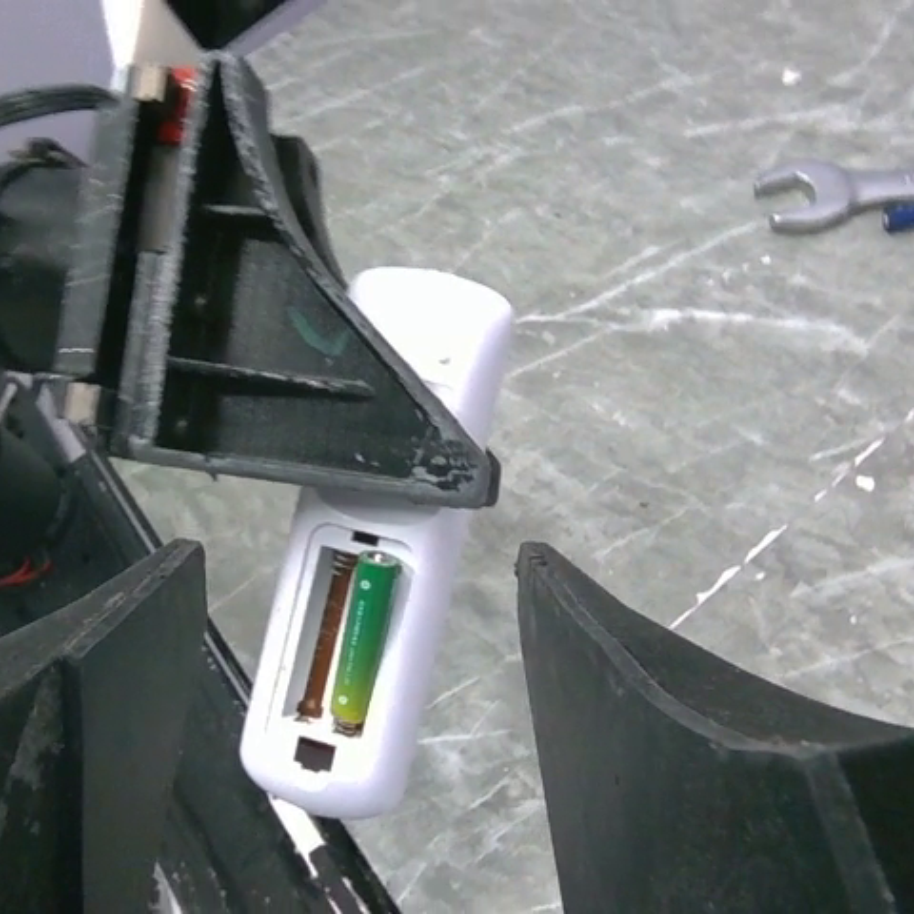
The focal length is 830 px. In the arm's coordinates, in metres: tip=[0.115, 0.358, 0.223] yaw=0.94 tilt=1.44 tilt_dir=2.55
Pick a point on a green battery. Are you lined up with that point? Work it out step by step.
Green battery: pixel (370, 608)
Going straight down, the gripper lands at: (520, 780)
Gap right in the image ≈ -0.015 m
Gap up in the image ≈ 0.014 m
Image right, in the arm's axes = (cos(yaw), sin(yaw)) = (cos(0.94), sin(0.94)) = (0.590, 0.808)
Image up, in the arm's axes = (-sin(yaw), cos(yaw)) = (-0.808, 0.590)
Move = gap right × image right + gap up × image up = -0.015 × (0.590, 0.808) + 0.014 × (-0.808, 0.590) = (-0.020, -0.004) m
New position = tip + move = (0.115, 0.358) + (-0.020, -0.004) = (0.095, 0.354) m
Distance to move = √((-0.020)² + (-0.004)²) = 0.02040 m
Lined up (within 0.02 m)? 0.02040 ≥ 0.02, so no
